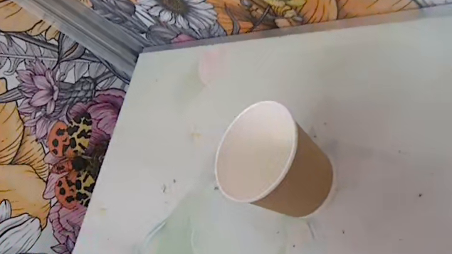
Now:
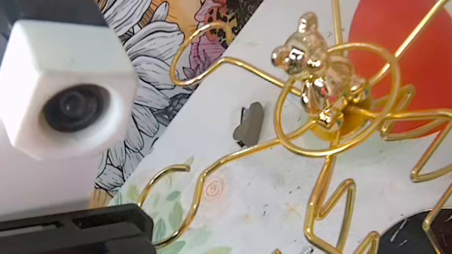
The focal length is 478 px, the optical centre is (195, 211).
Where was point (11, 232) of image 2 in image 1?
out of view
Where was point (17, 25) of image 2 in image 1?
moved
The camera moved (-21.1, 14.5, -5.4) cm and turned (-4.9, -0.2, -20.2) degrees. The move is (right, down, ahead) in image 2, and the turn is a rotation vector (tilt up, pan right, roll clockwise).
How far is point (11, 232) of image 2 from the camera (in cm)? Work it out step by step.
In image 1: out of view, so can't triangulate
Depth by eye ≈ 17.6 cm
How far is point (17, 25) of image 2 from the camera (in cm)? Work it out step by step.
In image 1: it moved, so can't triangulate
Depth by eye ≈ 12.5 cm
